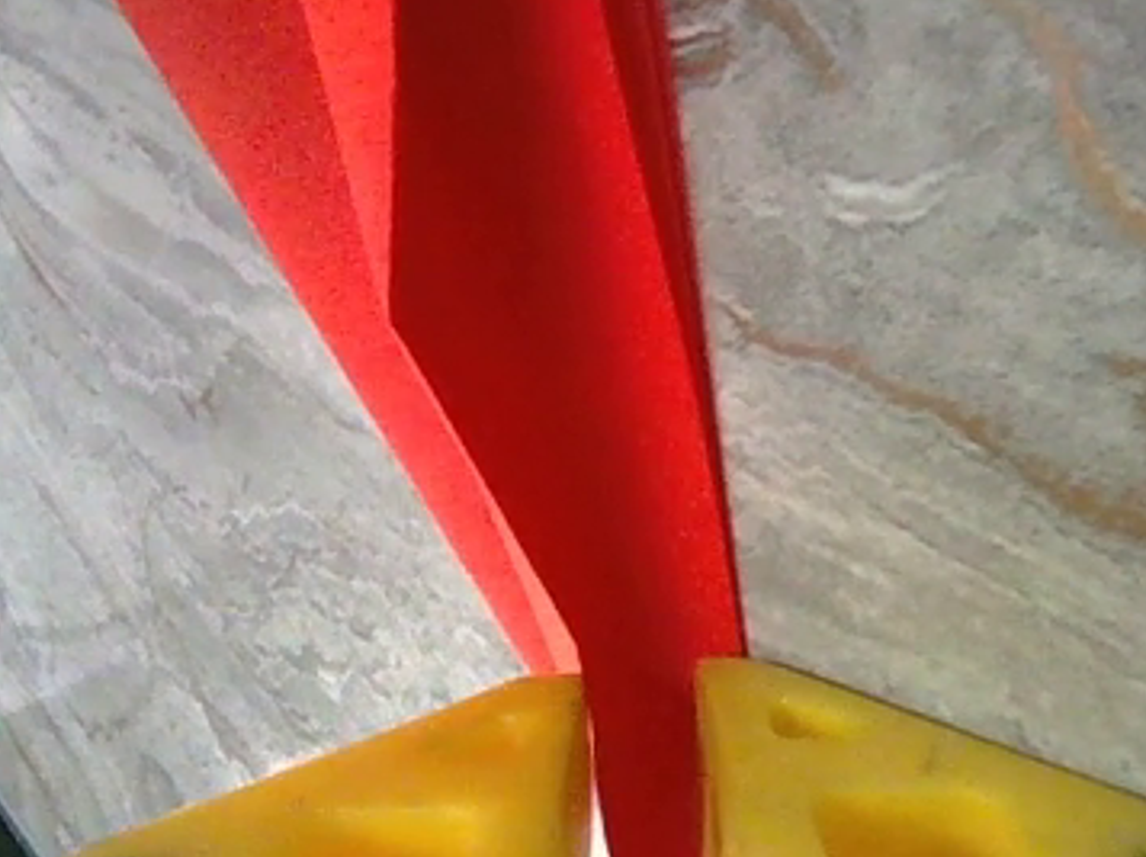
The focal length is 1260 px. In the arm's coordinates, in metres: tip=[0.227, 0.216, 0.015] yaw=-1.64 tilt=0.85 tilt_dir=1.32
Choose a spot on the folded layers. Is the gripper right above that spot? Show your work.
Folded layers: pixel (540, 194)
Going straight down, the gripper lands at: (657, 725)
Error right in the image: about -0.013 m
Error up in the image: about 0.038 m
Image right, in the arm's axes = (cos(yaw), sin(yaw)) = (cos(-1.64), sin(-1.64)) = (-0.069, -0.998)
Image up, in the arm's axes = (-sin(yaw), cos(yaw)) = (0.998, -0.069)
Move = error right * image right + error up * image up = -0.013 * (-0.069, -0.998) + 0.038 * (0.998, -0.069) = (0.039, 0.010) m
New position = tip + move = (0.227, 0.216) + (0.039, 0.010) = (0.266, 0.226) m
Distance to move = sqrt(0.039^2 + 0.010^2) = 0.040 m
Lined up (within 0.02 m)? 0.040 >= 0.02, so no
